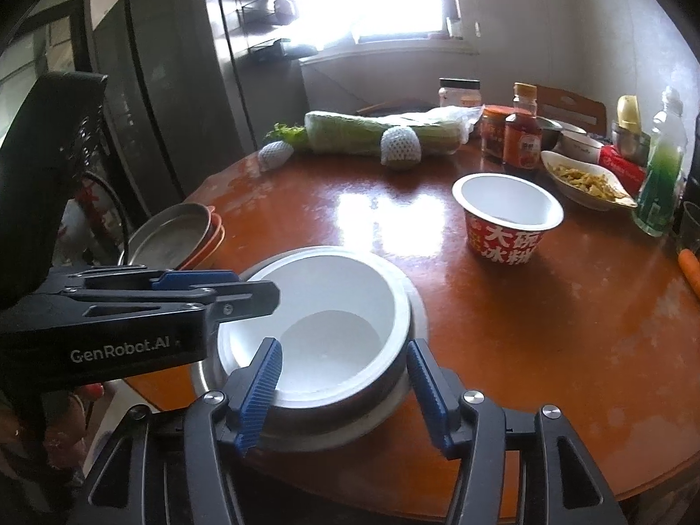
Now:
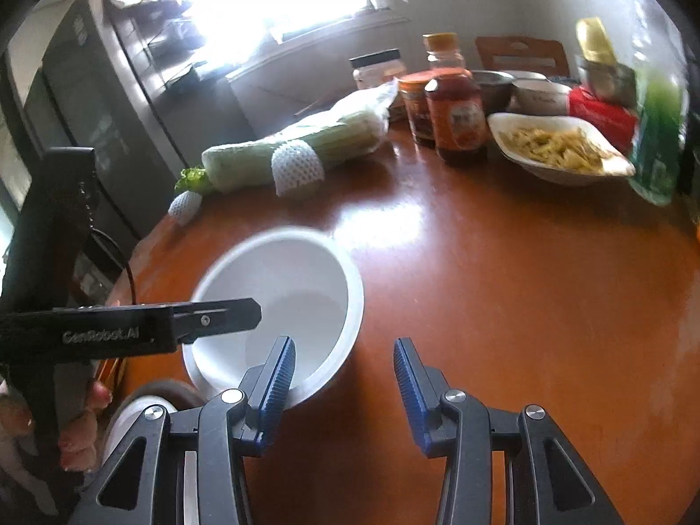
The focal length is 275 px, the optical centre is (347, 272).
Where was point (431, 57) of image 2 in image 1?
[515, 99]
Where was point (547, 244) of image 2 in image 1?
[573, 235]
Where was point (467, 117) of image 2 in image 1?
[531, 147]
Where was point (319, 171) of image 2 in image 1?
[418, 154]
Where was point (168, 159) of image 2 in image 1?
[236, 115]
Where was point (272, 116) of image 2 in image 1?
[332, 106]
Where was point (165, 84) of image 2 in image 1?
[248, 49]
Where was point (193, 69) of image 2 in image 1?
[278, 43]
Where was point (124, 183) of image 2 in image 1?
[182, 128]
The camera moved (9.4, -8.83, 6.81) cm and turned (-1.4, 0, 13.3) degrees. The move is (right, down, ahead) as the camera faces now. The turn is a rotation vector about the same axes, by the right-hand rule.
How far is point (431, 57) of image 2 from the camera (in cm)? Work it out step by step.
In image 1: (515, 99)
Lens distortion: too large to triangulate
Estimated depth ≈ 21.0 cm
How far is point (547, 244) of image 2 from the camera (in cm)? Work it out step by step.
In image 1: (573, 235)
Lens distortion: too large to triangulate
Estimated depth ≈ 17.0 cm
